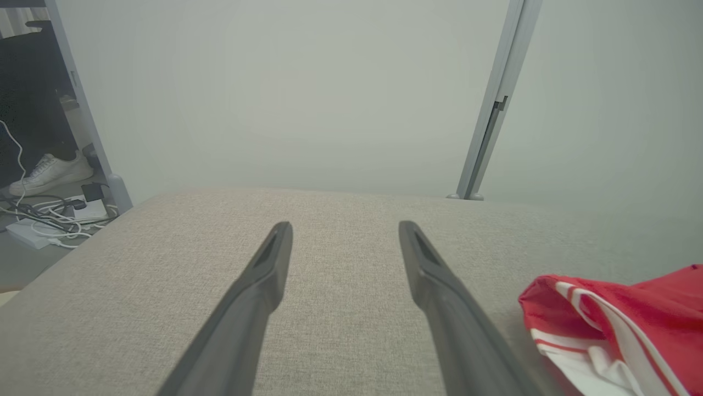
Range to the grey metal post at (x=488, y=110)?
661mm.

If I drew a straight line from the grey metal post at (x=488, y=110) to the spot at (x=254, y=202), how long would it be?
599mm.

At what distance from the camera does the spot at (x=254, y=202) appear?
400mm.

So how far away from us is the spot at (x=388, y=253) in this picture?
302mm.

